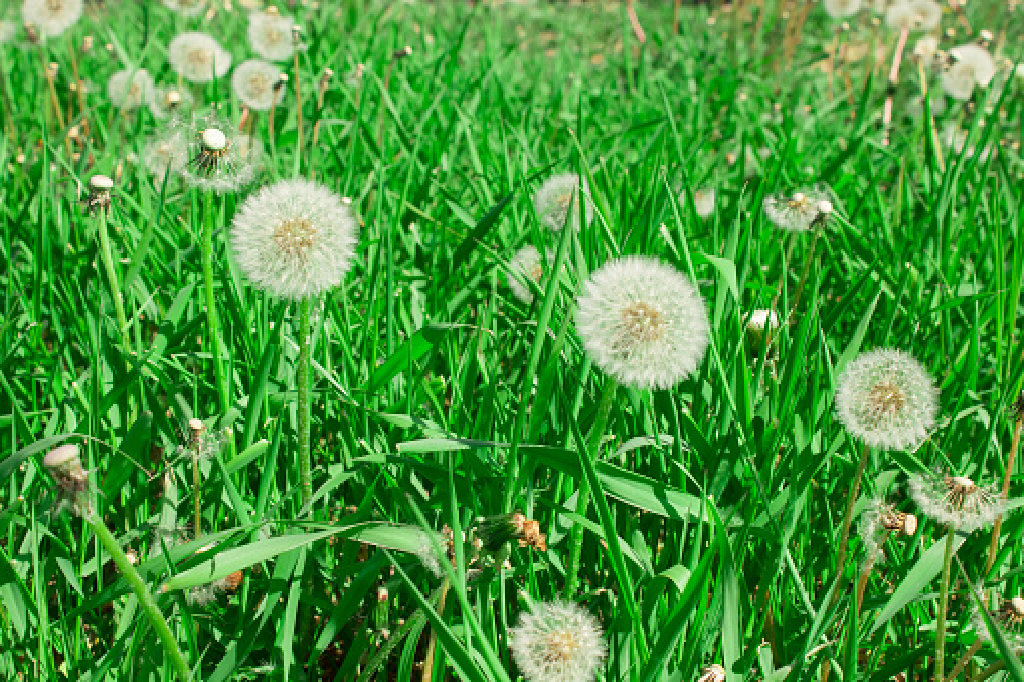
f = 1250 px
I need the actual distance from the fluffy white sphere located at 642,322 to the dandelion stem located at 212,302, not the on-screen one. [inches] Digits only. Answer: 6.5
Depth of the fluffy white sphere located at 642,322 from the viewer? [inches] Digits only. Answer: 16.5
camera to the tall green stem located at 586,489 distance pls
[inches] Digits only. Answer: 17.1
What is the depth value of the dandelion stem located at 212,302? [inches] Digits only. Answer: 18.5
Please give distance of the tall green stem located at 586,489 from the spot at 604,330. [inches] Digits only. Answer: 2.3
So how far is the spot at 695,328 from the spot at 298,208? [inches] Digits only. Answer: 5.9
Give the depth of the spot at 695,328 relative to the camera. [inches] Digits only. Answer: 16.8
